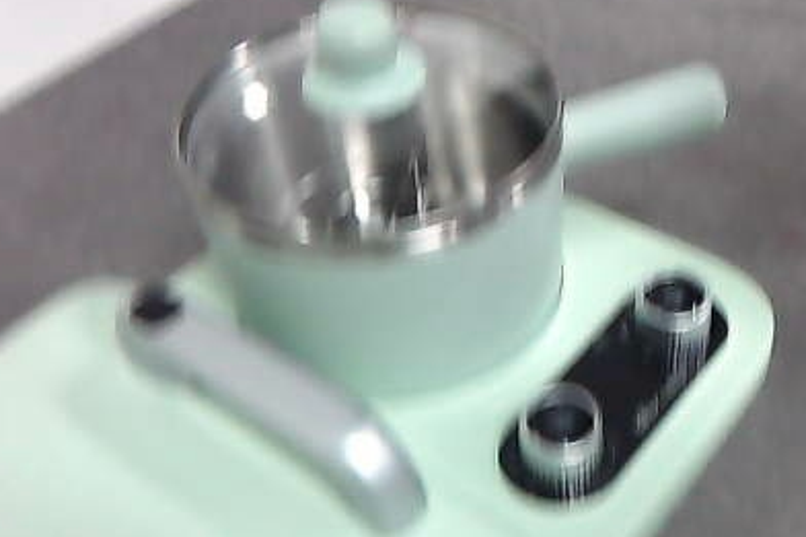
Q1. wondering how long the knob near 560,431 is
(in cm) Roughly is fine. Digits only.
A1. 5

